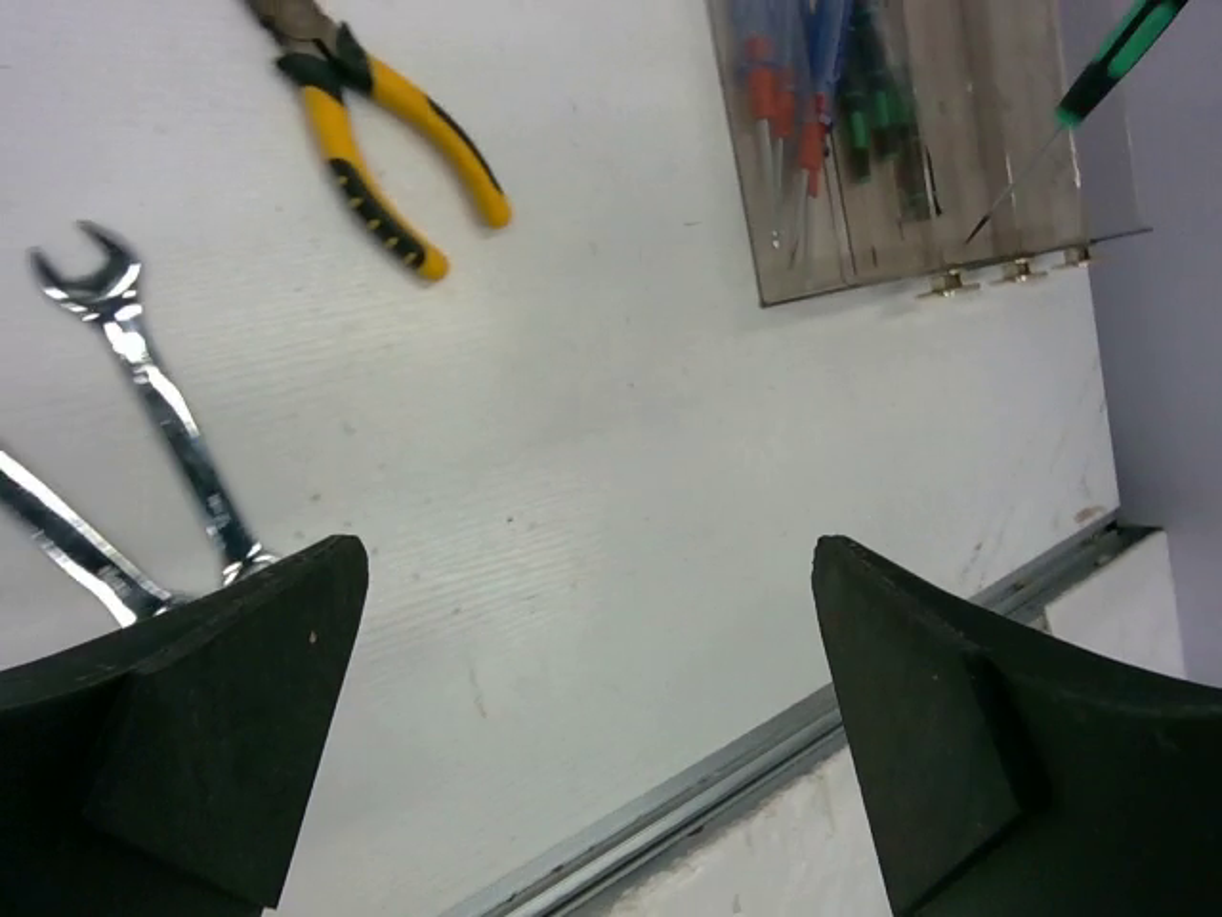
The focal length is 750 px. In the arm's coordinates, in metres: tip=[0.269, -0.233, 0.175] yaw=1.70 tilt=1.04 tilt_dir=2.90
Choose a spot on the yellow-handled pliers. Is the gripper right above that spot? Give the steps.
Yellow-handled pliers: at (325, 58)
Spot straight below the gripper: (375, 528)
Offset right in the image ≈ -0.026 m
Offset up in the image ≈ 0.178 m
Image right, in the arm's axes = (cos(yaw), sin(yaw)) = (cos(1.70), sin(1.70)) = (-0.129, 0.992)
Image up, in the arm's axes = (-sin(yaw), cos(yaw)) = (-0.992, -0.129)
Move = offset right × image right + offset up × image up = -0.026 × (-0.129, 0.992) + 0.178 × (-0.992, -0.129) = (-0.173, -0.049) m
Goal = tip + move = (0.269, -0.233) + (-0.173, -0.049) = (0.096, -0.282) m
Distance to move = √((-0.173)² + (-0.049)²) = 0.180 m
Lined up (within 0.02 m)? 0.180 ≥ 0.02, so no
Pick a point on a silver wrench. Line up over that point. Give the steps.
Silver wrench: at (134, 600)
Spot straight below the gripper: (375, 528)
Offset right in the image ≈ -0.083 m
Offset up in the image ≈ -0.024 m
Image right, in the arm's axes = (cos(yaw), sin(yaw)) = (cos(1.70), sin(1.70)) = (-0.129, 0.992)
Image up, in the arm's axes = (-sin(yaw), cos(yaw)) = (-0.992, -0.129)
Move = offset right × image right + offset up × image up = -0.083 × (-0.129, 0.992) + (-0.024) × (-0.992, -0.129) = (0.035, -0.079) m
Goal = tip + move = (0.269, -0.233) + (0.035, -0.079) = (0.304, -0.312) m
Distance to move = √(0.035² + (-0.079)²) = 0.086 m
Lined up before moving (within 0.02 m)? 0.086 ≥ 0.02, so no
